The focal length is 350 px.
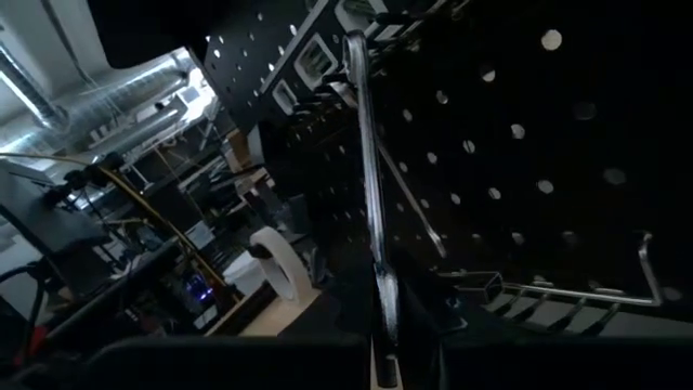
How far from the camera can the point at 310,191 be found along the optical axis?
41.2cm

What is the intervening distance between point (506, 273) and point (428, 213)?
0.067 m

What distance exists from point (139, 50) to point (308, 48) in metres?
0.288

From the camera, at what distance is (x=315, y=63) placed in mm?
229

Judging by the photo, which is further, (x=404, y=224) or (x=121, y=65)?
(x=121, y=65)

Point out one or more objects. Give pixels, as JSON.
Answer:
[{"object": "small silver wrench", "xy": [367, 163]}]

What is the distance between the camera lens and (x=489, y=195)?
0.680 feet

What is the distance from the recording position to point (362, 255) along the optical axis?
0.403 meters

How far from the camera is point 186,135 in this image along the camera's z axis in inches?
192.14

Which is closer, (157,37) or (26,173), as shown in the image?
(157,37)

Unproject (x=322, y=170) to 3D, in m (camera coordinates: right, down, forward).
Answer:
(-0.028, -0.027, 0.363)

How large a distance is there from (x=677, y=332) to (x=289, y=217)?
35.5cm

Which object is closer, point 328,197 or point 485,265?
point 485,265

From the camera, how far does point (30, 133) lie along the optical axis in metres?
3.445

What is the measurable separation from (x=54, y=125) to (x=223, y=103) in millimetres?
4217

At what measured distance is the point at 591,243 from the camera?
17.2cm

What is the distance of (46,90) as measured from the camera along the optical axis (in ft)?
11.038

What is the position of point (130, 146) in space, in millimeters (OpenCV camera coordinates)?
(-2686, -615, 4316)
